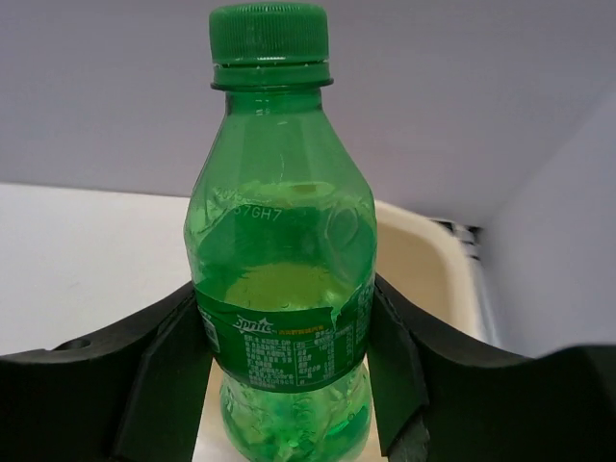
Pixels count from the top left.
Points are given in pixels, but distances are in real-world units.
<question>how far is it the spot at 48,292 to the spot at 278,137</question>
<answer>22 in.</answer>
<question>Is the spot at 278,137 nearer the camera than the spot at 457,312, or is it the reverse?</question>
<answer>The spot at 278,137.</answer>
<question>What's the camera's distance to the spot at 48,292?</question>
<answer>20 in.</answer>
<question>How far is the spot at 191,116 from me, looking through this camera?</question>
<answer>19 in.</answer>
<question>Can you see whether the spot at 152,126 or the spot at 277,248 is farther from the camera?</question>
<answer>The spot at 152,126.</answer>
